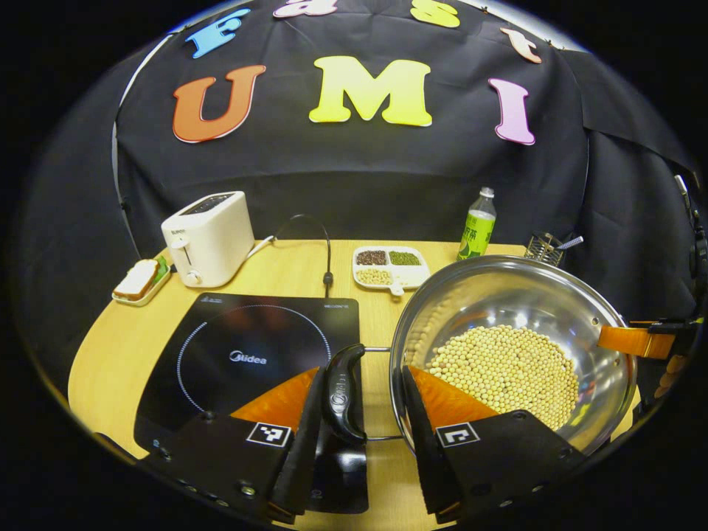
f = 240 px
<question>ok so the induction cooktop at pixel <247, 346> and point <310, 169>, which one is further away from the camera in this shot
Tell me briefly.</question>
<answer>Point <310, 169> is the more distant one.</answer>
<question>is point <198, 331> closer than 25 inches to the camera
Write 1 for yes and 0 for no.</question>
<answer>1</answer>
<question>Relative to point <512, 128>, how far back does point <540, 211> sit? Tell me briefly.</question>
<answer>Estimated 4.0 inches.</answer>
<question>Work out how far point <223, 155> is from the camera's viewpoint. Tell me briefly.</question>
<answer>Roughly 20.4 inches from the viewpoint.</answer>
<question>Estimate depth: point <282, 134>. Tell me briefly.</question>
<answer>Somewhere near 20.3 inches.</answer>
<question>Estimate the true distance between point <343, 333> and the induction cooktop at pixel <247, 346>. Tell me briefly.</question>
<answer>Close to 4.8 inches.</answer>
